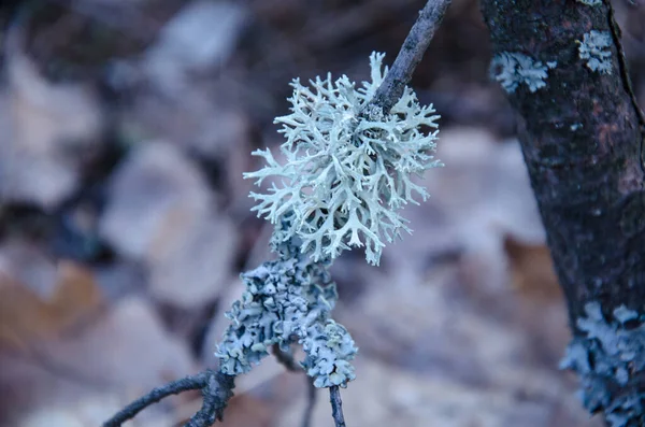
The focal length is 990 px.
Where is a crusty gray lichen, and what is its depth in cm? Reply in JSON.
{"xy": [288, 316], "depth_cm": 21.3}
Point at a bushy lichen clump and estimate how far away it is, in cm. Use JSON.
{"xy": [346, 166], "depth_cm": 21.1}
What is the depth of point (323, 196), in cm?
21.1
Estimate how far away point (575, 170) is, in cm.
24.0
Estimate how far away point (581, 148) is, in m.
0.236
